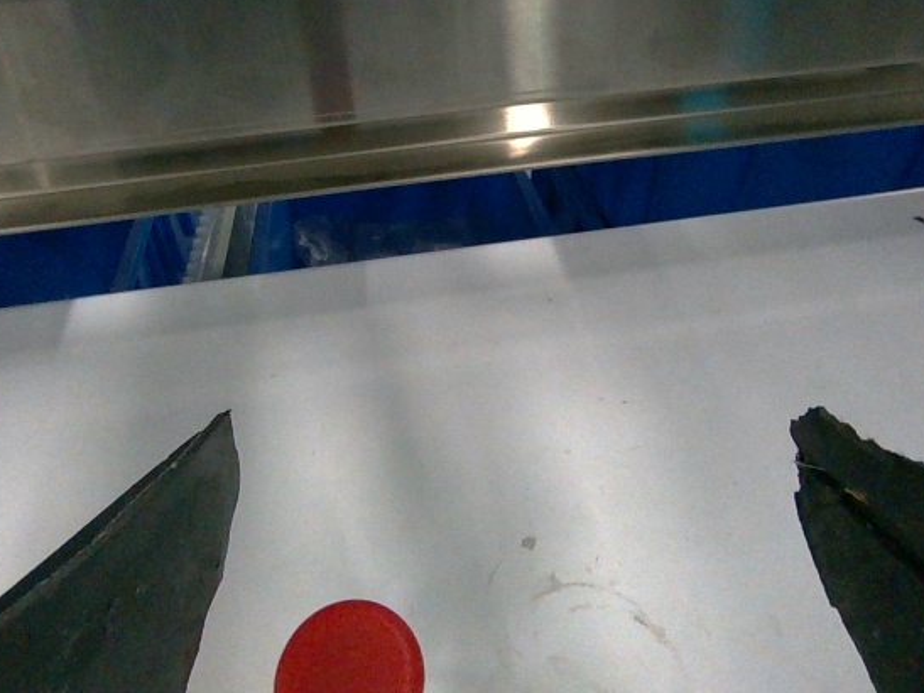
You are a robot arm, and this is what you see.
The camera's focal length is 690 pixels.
relative position of the red button wrt fingertips in gripper coords
A) right by 1.3 inches, down by 3.5 inches and forward by 1.1 inches
B) right by 1.3 inches, up by 3.5 inches and forward by 1.1 inches
C) left by 1.3 inches, up by 3.5 inches and forward by 1.1 inches
D) left by 1.3 inches, down by 3.5 inches and forward by 1.1 inches
=> D)
